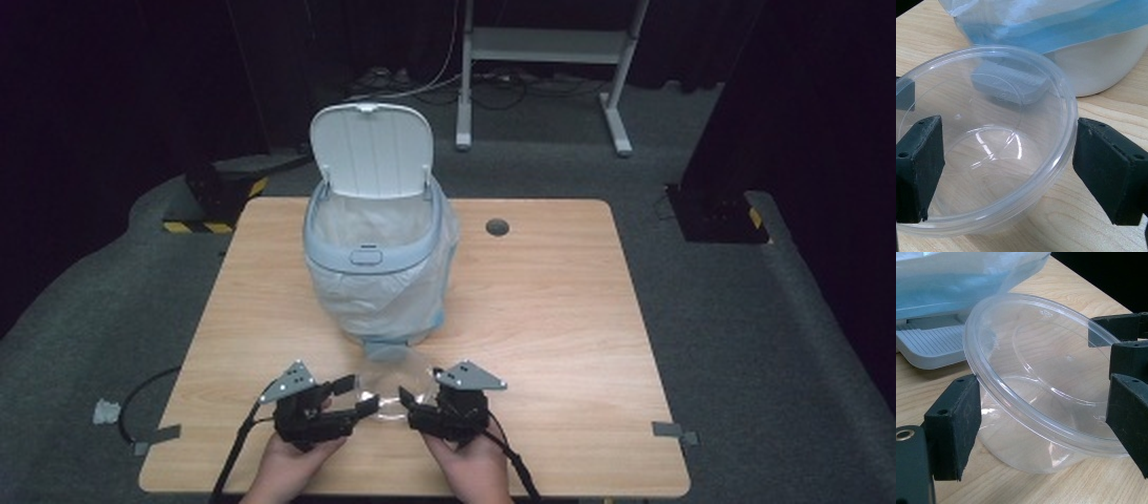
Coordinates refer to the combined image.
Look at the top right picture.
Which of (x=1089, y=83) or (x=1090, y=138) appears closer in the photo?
(x=1090, y=138)

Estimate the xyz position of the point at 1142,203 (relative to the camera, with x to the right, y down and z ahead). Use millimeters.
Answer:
(37, 24, 77)

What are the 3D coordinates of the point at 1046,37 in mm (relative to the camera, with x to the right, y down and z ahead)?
(15, -55, 144)

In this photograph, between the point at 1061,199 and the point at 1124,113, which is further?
the point at 1124,113

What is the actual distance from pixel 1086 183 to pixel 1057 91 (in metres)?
0.052

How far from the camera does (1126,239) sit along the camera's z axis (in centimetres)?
13.1

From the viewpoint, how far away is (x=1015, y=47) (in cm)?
15.1

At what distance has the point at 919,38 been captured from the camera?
33.5 centimetres

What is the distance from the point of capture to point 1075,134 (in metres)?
0.102

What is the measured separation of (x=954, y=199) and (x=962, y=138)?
51 millimetres

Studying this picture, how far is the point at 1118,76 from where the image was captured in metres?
0.199

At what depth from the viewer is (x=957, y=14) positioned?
0.582 ft

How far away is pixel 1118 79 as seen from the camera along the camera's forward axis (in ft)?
0.664

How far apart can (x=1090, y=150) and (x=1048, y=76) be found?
0.057 m

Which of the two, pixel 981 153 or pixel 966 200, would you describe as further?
pixel 981 153

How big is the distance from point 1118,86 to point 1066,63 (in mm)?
63

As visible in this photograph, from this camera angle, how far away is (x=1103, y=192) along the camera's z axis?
0.281ft
